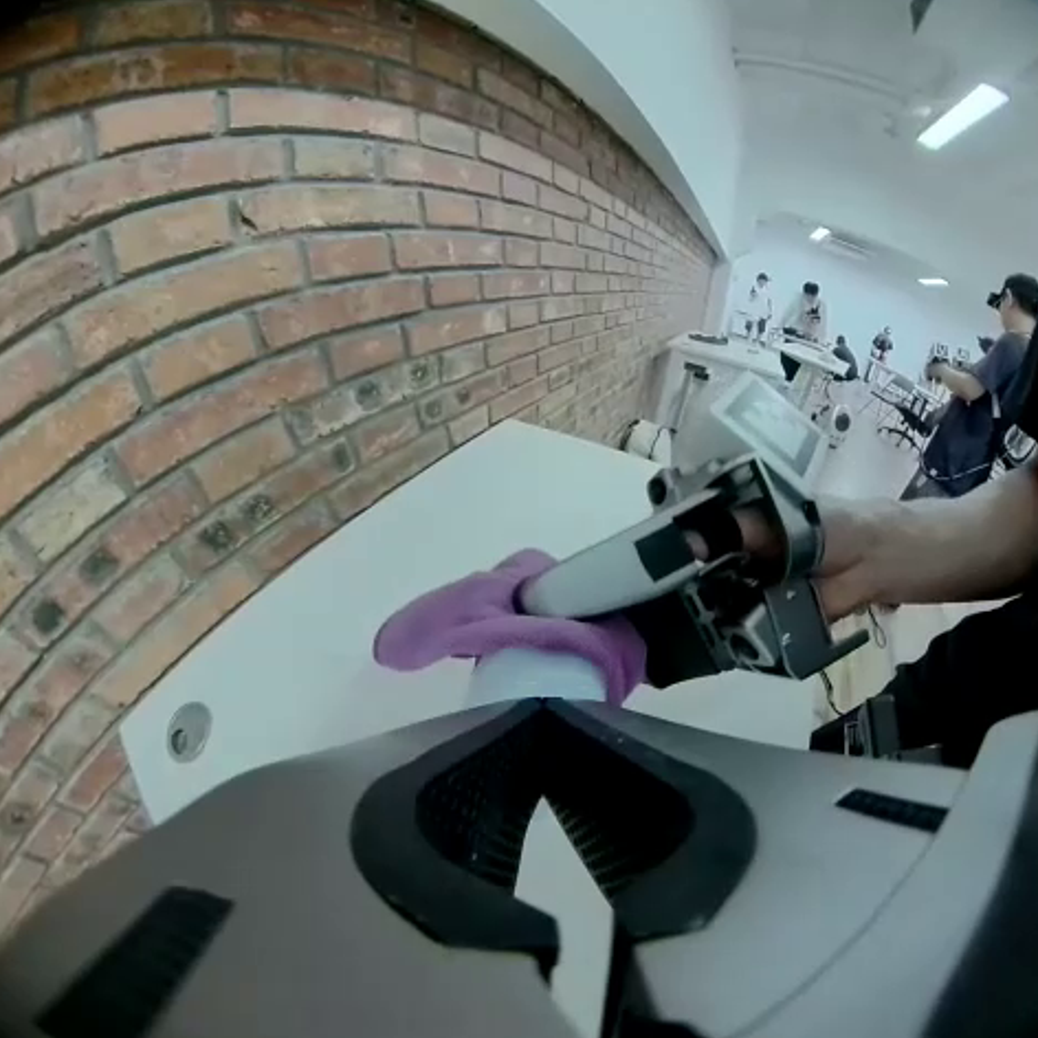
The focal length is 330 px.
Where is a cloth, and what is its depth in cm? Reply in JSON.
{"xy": [473, 614], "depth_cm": 14.0}
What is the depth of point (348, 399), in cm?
37.3
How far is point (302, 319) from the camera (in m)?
0.280
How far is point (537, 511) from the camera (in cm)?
47.6
